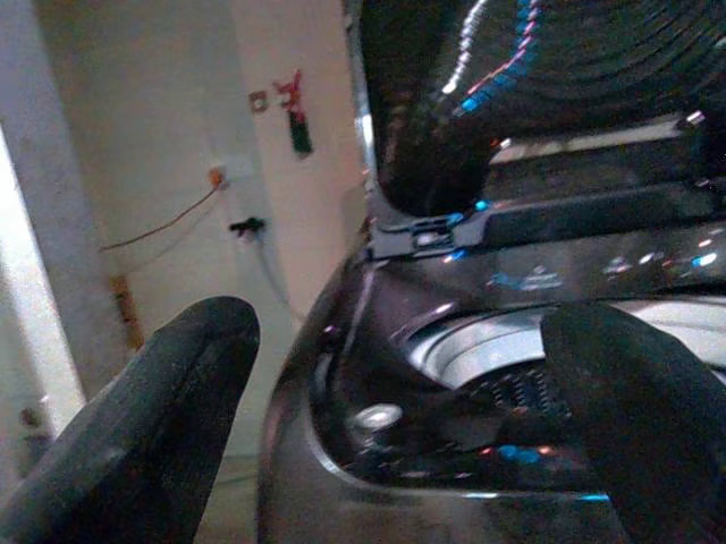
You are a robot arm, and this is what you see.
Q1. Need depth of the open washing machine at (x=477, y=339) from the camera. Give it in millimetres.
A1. approx. 543 mm

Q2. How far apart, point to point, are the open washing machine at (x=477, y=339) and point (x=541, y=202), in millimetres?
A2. approx. 179 mm

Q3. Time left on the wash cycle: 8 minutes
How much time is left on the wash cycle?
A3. There are 8 minutes left on the wash cycle.

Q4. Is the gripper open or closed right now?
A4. It is open.

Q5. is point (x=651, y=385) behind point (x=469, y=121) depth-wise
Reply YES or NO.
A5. NO

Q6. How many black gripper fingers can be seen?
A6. There are two black gripper fingers.

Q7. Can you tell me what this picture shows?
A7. A dark top-loading washing machine with its lid raised stands near a pale wall, with two black gripper fingers in the foreground.

